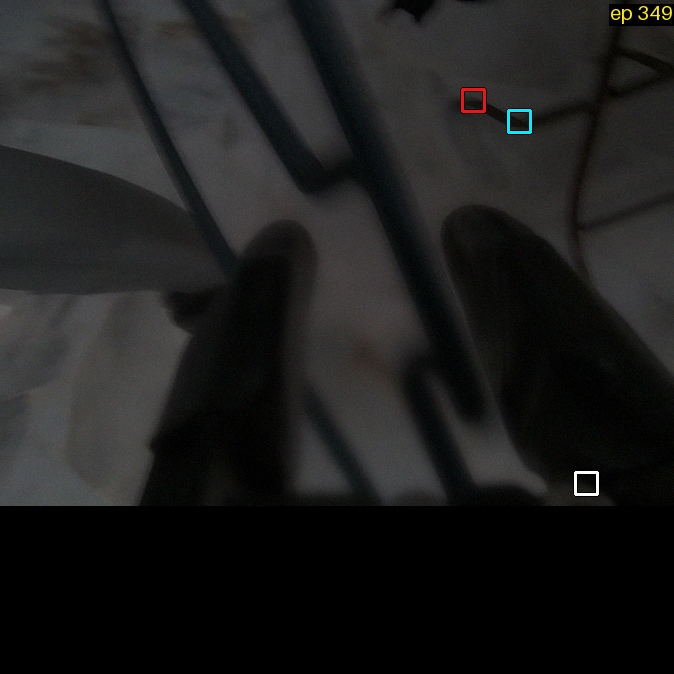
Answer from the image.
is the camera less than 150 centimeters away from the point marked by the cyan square Yes.
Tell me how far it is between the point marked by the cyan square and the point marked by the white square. Around 102 centimeters.
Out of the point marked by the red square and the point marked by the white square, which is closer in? The point marked by the white square.
